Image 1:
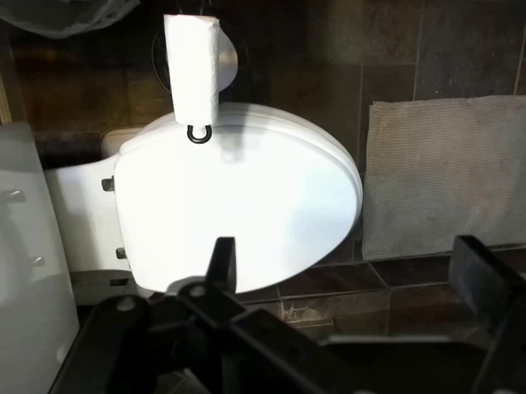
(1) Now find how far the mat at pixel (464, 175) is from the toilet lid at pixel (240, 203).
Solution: 0.786 m
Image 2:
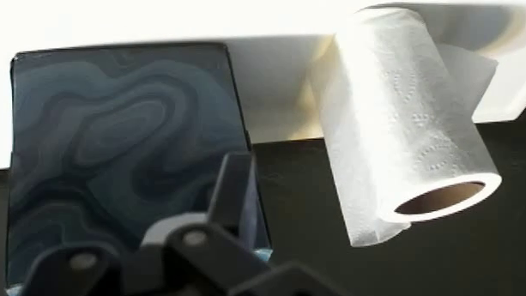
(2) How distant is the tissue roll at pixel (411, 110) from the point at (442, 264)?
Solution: 0.179 m
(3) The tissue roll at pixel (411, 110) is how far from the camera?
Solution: 0.320 m
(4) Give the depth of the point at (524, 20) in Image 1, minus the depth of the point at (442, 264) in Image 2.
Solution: 0.600 m
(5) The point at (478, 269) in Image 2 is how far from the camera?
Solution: 0.457 m
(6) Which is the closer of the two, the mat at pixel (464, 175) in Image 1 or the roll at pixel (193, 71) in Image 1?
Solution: the roll
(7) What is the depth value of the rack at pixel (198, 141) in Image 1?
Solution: 0.492 m
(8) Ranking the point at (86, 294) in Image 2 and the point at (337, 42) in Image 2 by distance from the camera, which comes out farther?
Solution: the point at (337, 42) in Image 2
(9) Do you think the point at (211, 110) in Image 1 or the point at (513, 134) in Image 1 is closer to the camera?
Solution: the point at (211, 110) in Image 1
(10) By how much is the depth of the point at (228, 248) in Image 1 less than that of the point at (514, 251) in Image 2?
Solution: 0.322 m
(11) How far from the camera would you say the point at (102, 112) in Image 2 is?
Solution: 0.323 m
